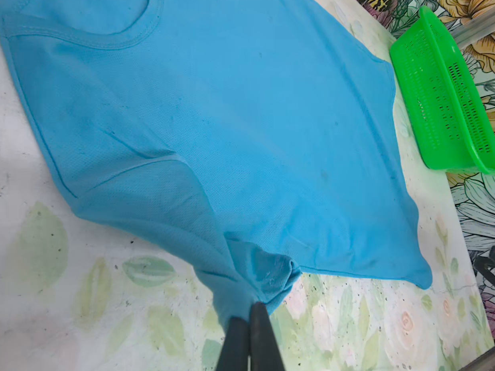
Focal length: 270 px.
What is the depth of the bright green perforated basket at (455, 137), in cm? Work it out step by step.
Real size ≈ 31.9 cm
Edges: (414, 23), (467, 170)
Size in pixels = √((467 - 414)² + (170 - 23)²) = 156 px
Distance from the camera = focal length · real size / size in pixels = 270 · 31.9 / 156 = 55.2 cm
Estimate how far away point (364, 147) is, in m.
0.436
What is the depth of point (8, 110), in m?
0.169
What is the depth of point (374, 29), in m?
0.649
